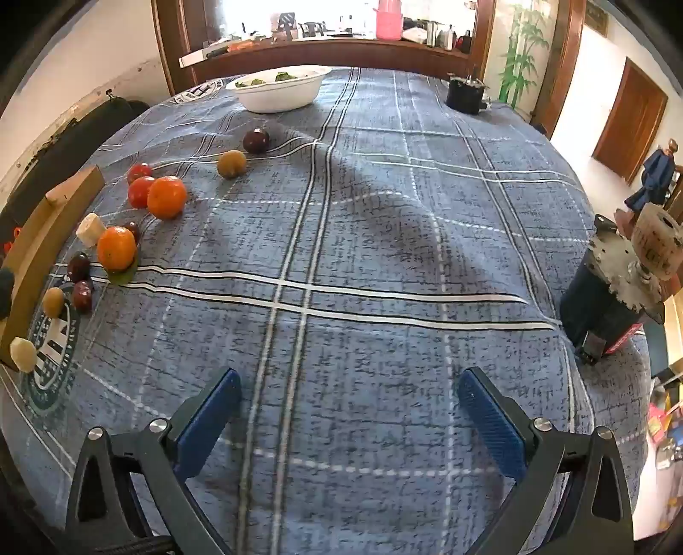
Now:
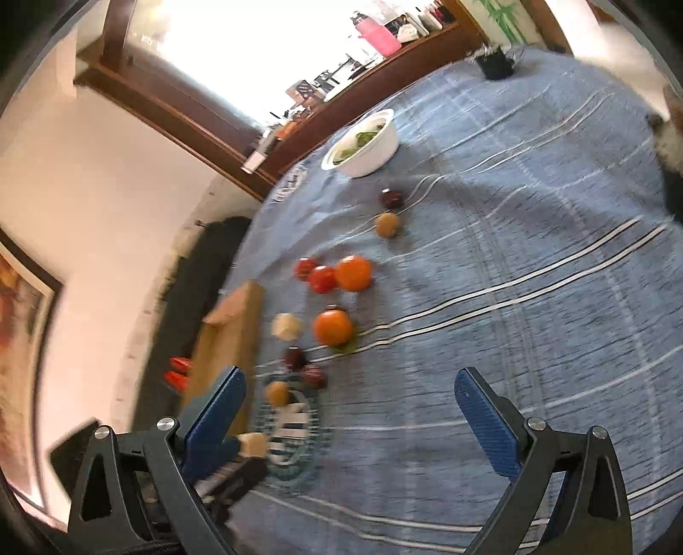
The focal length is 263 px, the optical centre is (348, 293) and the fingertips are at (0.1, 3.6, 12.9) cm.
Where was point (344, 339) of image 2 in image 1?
[120, 265]
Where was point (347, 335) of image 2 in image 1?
[125, 262]
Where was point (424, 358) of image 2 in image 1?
[175, 328]
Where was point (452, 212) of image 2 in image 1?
[301, 182]
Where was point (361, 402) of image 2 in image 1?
[108, 348]
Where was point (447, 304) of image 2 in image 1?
[227, 274]
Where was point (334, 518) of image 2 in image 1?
[69, 473]
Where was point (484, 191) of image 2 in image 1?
[350, 175]
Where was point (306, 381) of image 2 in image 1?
[73, 298]
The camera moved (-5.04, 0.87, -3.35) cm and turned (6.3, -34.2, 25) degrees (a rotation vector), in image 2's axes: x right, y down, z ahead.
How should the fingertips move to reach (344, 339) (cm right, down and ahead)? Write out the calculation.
Match in image 1: (120, 265)
Lens distortion: too large to triangulate
Estimated depth ≈ 24.4 cm
Right of the camera = (x − centre x) × depth / focal length = (344 − 348) × 24.4 / 263 = -0.4 cm
Down from the camera = (y − centre y) × depth / focal length = (339 − 293) × 24.4 / 263 = 4.3 cm
Offset = (right, down, depth) − fingertips = (-0.4, 4.3, 24.4) − (0.1, 3.6, 12.9) = (-0.5, 0.7, 11.5) cm
Between the fingers? no
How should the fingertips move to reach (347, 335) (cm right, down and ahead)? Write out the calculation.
Match in image 1: (125, 262)
Lens distortion: too large to triangulate
Estimated depth ≈ 24.4 cm
Right of the camera = (x − centre x) × depth / focal length = (347 − 348) × 24.4 / 263 = -0.1 cm
Down from the camera = (y − centre y) × depth / focal length = (335 − 293) × 24.4 / 263 = 3.9 cm
Offset = (right, down, depth) − fingertips = (-0.1, 3.9, 24.4) − (0.1, 3.6, 12.9) = (-0.2, 0.3, 11.5) cm
Between the fingers? no
